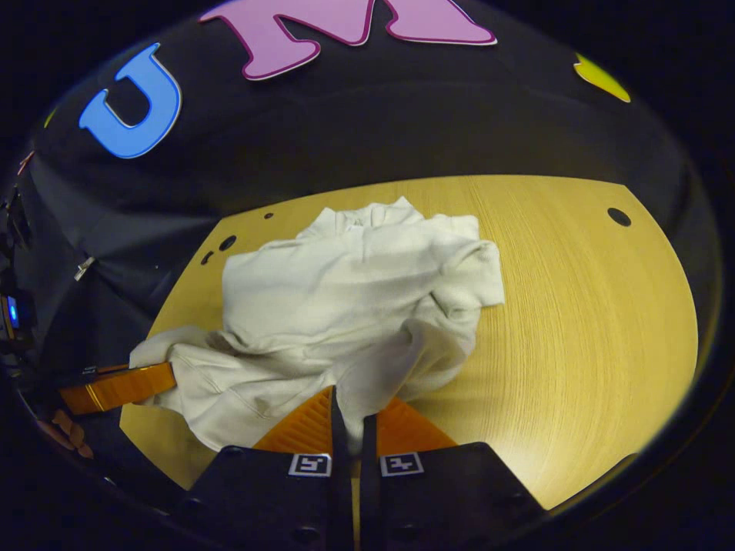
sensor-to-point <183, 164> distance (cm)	38.4
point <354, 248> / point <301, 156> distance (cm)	24.5
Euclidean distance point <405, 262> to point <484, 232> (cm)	14.6
